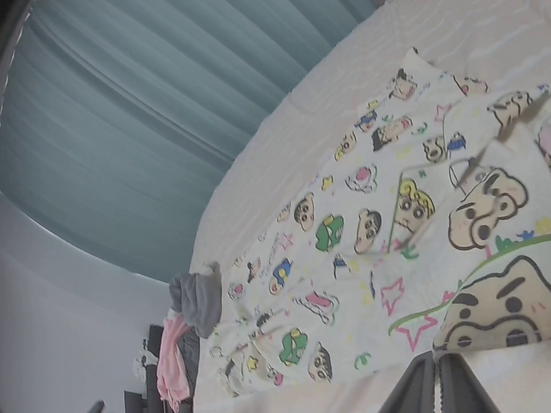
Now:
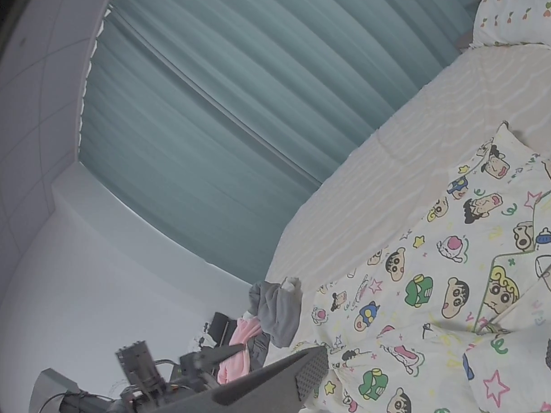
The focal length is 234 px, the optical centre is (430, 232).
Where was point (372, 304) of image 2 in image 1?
[285, 262]
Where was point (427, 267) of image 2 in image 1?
[336, 206]
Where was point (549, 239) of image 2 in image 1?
[462, 143]
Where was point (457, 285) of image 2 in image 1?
[369, 216]
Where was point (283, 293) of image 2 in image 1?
[201, 279]
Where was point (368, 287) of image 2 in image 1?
[279, 244]
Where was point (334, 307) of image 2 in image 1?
[250, 277]
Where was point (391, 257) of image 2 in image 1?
[299, 205]
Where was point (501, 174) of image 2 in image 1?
[409, 94]
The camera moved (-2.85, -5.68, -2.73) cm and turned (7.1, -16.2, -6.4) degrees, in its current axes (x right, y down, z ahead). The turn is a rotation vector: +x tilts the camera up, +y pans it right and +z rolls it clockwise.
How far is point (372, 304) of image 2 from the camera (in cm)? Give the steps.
Match in image 1: (285, 262)
Lens distortion: too large to triangulate
Depth by eye ≈ 38.6 cm
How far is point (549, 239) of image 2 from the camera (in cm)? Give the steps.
Match in image 1: (462, 143)
Lens distortion: too large to triangulate
Depth by eye ≈ 22.3 cm
